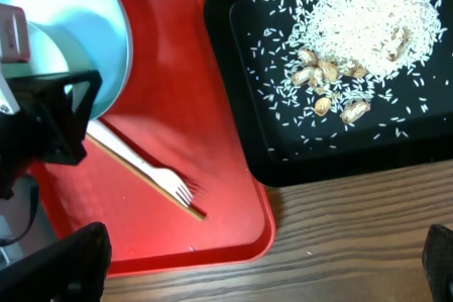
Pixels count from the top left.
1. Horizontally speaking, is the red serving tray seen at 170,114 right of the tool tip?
no
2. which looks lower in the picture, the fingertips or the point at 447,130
The fingertips are lower in the picture.
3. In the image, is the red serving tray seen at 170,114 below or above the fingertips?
In the image, the red serving tray seen at 170,114 is above the fingertips.
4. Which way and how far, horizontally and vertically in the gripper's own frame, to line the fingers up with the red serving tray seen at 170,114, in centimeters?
It's 10.6 centimeters to the left and 7.2 centimeters down.
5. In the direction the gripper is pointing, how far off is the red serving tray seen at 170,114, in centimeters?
Around 25.3 centimeters to go.
